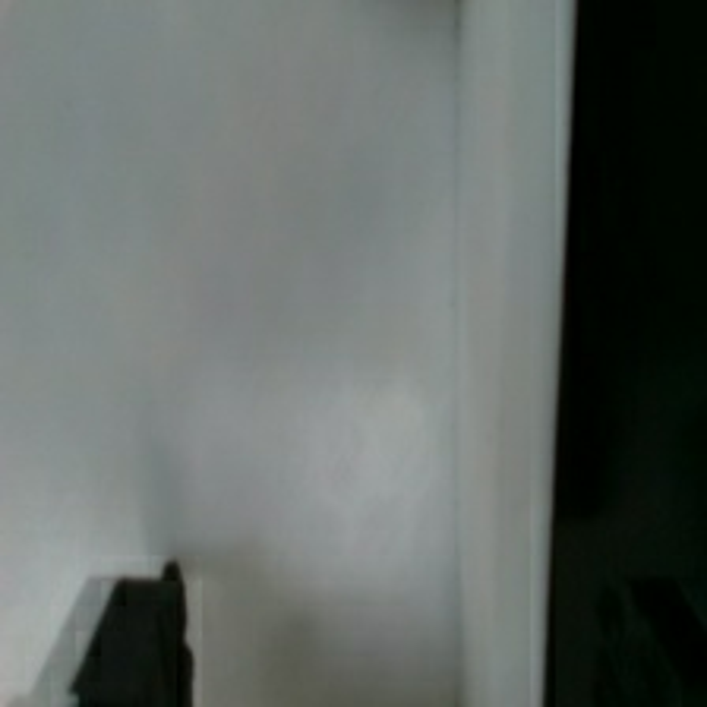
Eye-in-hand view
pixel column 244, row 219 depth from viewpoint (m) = 0.080
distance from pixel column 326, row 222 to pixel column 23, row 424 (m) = 0.057
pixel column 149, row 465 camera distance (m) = 0.089
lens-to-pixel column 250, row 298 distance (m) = 0.083
